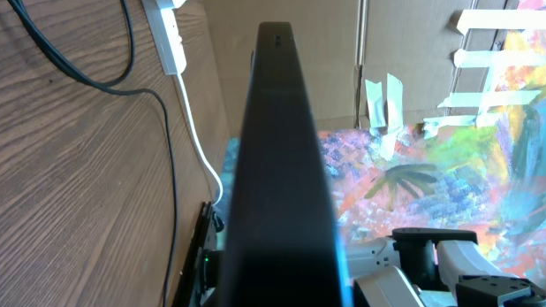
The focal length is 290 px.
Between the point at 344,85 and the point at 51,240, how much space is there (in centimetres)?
86.0

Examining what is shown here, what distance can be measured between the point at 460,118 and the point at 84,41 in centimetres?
110.5

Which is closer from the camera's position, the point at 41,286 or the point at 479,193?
the point at 41,286

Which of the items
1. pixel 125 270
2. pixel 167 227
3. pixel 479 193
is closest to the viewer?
pixel 125 270

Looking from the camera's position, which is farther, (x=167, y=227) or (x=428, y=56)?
(x=428, y=56)

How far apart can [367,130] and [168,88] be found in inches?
28.99

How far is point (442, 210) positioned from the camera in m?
1.219

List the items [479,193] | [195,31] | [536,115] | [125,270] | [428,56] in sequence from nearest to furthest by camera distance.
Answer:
[125,270], [195,31], [428,56], [536,115], [479,193]

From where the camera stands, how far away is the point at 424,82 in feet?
3.034

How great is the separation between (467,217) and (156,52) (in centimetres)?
137.6

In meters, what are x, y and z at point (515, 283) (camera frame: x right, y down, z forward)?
(0.215, 0.115, 0.251)

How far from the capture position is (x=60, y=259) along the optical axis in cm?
23.7

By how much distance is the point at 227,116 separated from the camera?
3.211ft

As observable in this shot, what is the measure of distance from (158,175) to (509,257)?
1.711 metres

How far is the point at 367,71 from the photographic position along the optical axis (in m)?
0.904

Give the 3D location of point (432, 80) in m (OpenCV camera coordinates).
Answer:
(0.518, -0.238, 0.920)

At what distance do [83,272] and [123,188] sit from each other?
101 millimetres

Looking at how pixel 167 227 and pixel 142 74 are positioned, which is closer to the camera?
pixel 142 74

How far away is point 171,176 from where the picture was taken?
1.569ft

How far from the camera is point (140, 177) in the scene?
0.377 metres

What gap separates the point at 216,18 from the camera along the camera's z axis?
32.12 inches

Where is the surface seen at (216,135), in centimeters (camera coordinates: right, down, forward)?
(-15.7, -4.9, 80.7)

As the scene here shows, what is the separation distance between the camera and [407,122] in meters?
1.001
